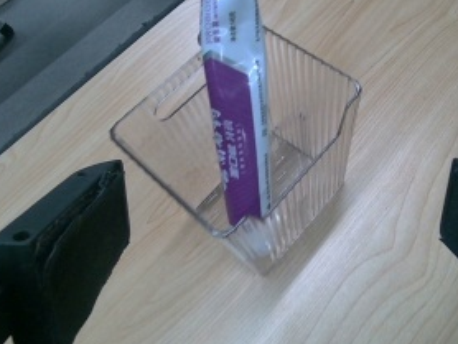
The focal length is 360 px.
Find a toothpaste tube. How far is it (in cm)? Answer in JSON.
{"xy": [231, 33], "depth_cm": 19.7}
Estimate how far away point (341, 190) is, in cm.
27.2
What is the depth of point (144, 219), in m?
0.294
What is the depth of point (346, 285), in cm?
23.7
